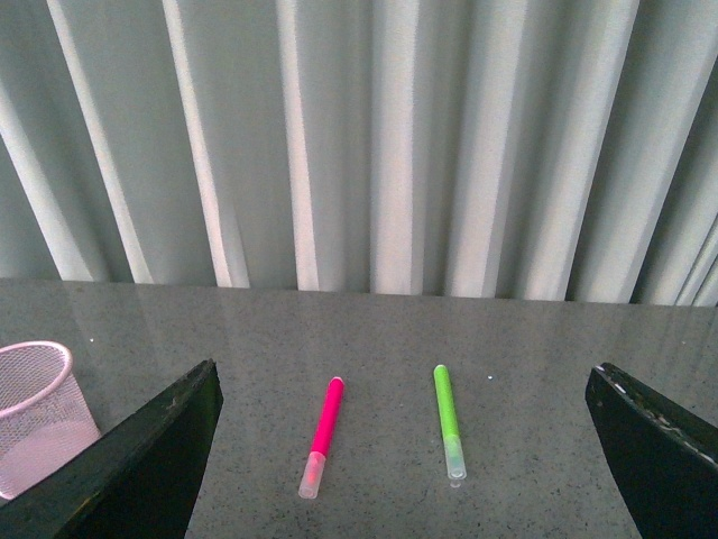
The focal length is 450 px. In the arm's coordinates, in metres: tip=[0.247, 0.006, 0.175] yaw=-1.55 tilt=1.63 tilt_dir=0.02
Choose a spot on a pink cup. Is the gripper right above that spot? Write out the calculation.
Pink cup: at (34, 417)
Spot straight below the gripper: below the image
Error right in the image ≈ -0.253 m
Error up in the image ≈ 0.165 m
Image right, in the arm's axes = (cos(yaw), sin(yaw)) = (cos(-1.55), sin(-1.55)) = (0.021, -1.000)
Image up, in the arm's axes = (-sin(yaw), cos(yaw)) = (1.000, 0.021)
Move = error right * image right + error up * image up = -0.253 * (0.021, -1.000) + 0.165 * (1.000, 0.021) = (0.160, 0.256) m
Goal = tip + move = (0.247, 0.006) + (0.160, 0.256) = (0.407, 0.262) m
Distance to move = sqrt(0.160^2 + 0.256^2) = 0.302 m
Lined up (within 0.02 m)? 0.302 >= 0.02, so no
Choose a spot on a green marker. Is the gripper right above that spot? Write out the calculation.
Green marker: at (449, 421)
Spot straight below the gripper: below the image
Error right in the image ≈ 0.070 m
Error up in the image ≈ 0.235 m
Image right, in the arm's axes = (cos(yaw), sin(yaw)) = (cos(-1.55), sin(-1.55)) = (0.021, -1.000)
Image up, in the arm's axes = (-sin(yaw), cos(yaw)) = (1.000, 0.021)
Move = error right * image right + error up * image up = 0.070 * (0.021, -1.000) + 0.235 * (1.000, 0.021) = (0.236, -0.065) m
Goal = tip + move = (0.247, 0.006) + (0.236, -0.065) = (0.483, -0.059) m
Distance to move = sqrt(0.236^2 + (-0.065)^2) = 0.245 m
Lined up (within 0.02 m)? 0.245 >= 0.02, so no
